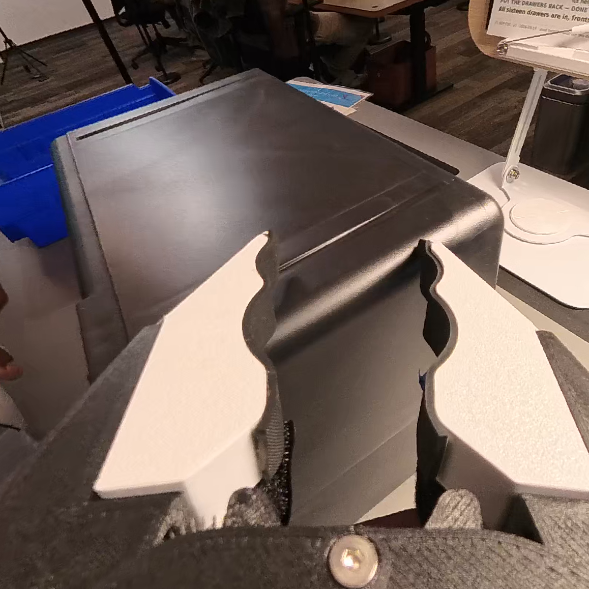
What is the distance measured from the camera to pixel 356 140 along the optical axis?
21.2 centimetres

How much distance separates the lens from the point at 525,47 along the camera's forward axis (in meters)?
0.361

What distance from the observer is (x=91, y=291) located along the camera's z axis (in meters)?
0.175

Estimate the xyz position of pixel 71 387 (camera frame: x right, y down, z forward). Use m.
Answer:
(-0.212, 0.090, 0.442)

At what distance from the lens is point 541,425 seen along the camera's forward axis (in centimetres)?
6.8

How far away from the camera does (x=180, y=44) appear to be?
4.591m

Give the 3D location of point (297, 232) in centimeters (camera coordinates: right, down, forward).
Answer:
(0.3, -2.6, 16.9)

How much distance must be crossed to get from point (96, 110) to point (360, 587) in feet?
2.785

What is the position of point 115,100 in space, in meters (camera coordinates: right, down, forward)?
(-0.298, -0.336, 0.748)

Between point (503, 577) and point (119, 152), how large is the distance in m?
0.278

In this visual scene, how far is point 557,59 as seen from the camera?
335 millimetres

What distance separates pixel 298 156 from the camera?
21.3 centimetres

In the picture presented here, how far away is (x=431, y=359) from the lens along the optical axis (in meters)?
0.190

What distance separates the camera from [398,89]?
99.02 inches

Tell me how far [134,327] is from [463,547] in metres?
0.130
